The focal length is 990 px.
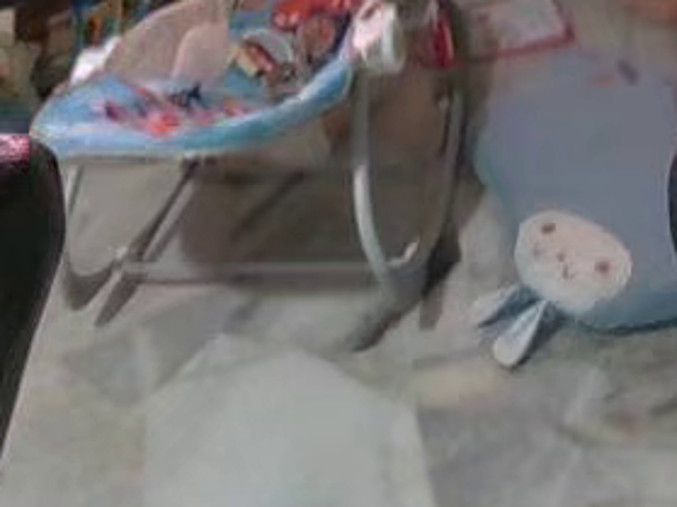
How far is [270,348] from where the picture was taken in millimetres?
1210

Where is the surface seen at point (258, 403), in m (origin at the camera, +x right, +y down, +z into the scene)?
(-0.093, 0.168, 1.156)

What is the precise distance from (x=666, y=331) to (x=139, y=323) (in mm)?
642

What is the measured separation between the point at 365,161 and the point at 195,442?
37.2cm

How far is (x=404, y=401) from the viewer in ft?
3.634

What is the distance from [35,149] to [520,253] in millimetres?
1060

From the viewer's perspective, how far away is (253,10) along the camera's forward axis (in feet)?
4.683

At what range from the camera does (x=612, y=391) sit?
104.9 centimetres

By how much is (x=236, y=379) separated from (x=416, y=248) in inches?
10.30

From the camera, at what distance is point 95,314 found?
4.362ft

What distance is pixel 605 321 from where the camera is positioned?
1.070 meters

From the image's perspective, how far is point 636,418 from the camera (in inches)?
40.32

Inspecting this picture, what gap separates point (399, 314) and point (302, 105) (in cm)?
32.4

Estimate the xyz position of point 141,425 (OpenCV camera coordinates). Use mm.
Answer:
(-230, 198, 1180)

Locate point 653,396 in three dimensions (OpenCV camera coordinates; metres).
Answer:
(0.317, 0.142, 1.036)

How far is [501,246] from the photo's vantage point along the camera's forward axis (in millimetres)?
1223

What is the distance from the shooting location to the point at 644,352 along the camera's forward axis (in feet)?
3.516
